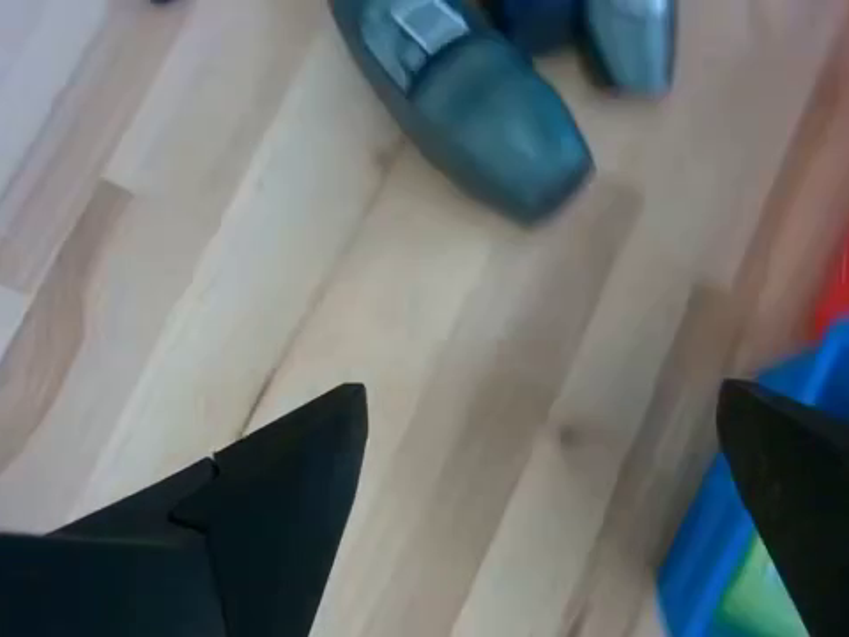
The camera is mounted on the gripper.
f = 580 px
- Tell me how much farther the gripper must advance to line up with the blue basket seen at x=699, y=552. I need it in cm. Just the number.
= 4
- Is the blue basket seen at x=699, y=552 within 5 centimetres of the gripper's line of approach?
= No
